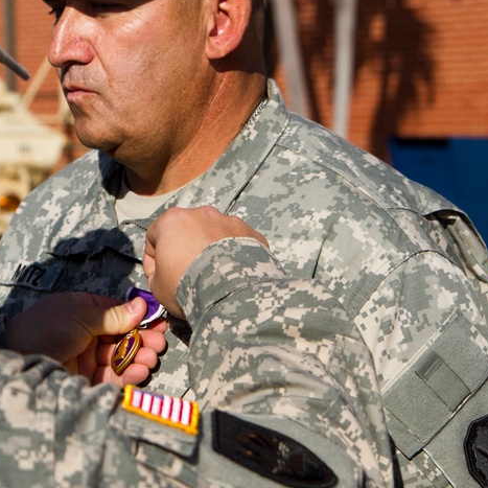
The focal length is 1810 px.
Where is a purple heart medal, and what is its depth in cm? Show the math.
Location: (134, 335)
Opposite edges: (116, 374), (150, 293)
Size in the image = √((150 - 116)² + (374 - 293)²) = 88 px
Physical size ≈ 6.7 cm
Distance from the camera = focal length × physical size / size in the image = 1810 × 6.7 / 88 = 137.8 cm
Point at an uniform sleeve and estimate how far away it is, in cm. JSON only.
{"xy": [200, 481], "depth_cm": 102.9}
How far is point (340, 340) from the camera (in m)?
1.117
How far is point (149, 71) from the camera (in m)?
1.448
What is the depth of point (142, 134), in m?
1.451
